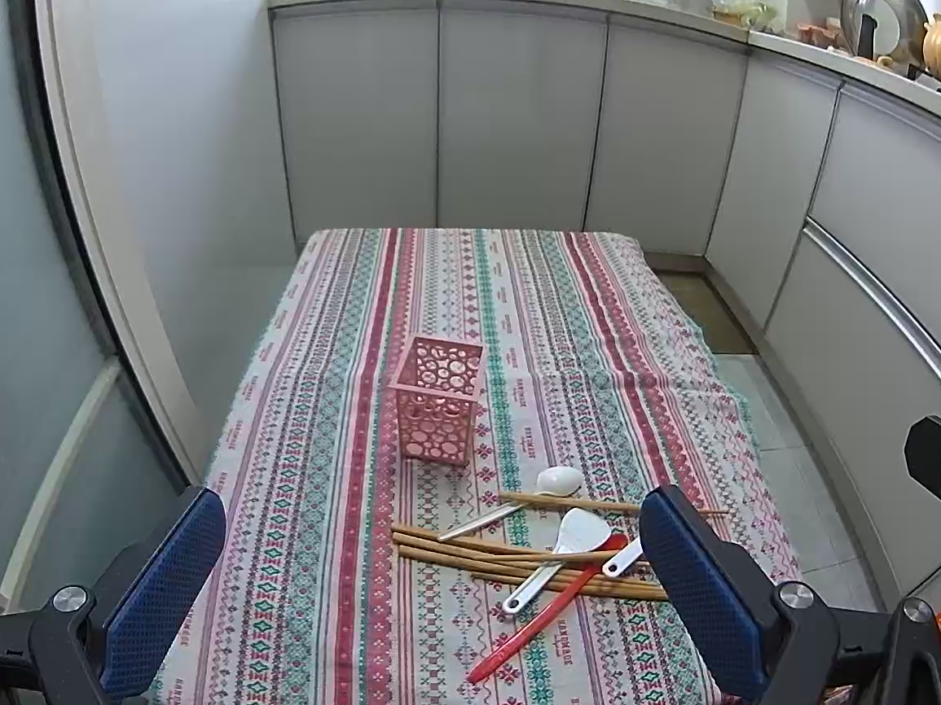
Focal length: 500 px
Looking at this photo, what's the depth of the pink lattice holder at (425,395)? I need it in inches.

16.8 in

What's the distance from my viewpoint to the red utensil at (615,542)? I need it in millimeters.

410 mm

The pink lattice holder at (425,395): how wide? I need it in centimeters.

7.1 cm

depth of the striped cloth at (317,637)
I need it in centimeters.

34.2 cm

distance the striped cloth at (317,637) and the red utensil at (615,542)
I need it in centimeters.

27.1 cm

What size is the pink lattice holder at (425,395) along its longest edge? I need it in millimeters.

119 mm

